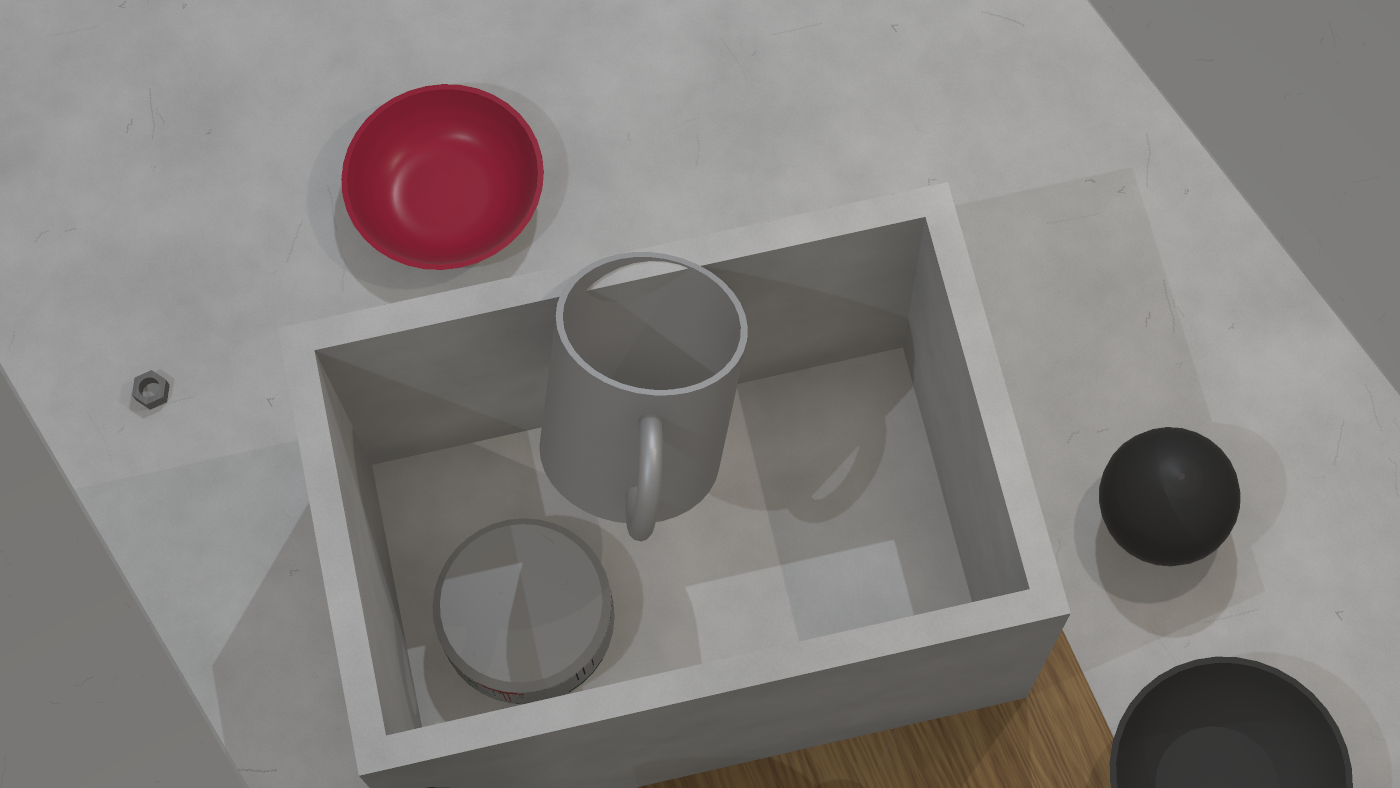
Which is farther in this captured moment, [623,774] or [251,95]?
[251,95]

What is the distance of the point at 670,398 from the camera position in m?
1.002

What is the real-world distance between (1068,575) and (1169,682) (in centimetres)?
8.0

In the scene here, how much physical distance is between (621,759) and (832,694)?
4.04 inches

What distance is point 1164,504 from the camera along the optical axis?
1.123 meters

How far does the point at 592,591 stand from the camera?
1.141 m

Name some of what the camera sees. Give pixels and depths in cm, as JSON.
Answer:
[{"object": "mug", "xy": [631, 427], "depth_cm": 101.5}, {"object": "nut", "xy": [146, 380], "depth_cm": 121.5}]

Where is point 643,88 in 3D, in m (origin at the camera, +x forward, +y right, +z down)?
(1.268, -0.030, -0.161)

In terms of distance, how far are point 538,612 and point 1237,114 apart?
1.290 m

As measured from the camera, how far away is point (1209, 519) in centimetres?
112.6

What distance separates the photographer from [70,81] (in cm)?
127.7

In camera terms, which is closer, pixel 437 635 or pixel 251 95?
pixel 437 635

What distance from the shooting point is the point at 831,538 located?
1.183 m

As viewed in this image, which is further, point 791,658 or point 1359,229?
point 1359,229

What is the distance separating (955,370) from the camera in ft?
3.502

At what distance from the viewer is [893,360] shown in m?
1.212

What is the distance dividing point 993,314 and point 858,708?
240mm

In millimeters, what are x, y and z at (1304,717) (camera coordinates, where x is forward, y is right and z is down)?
(1126, 283, 151)
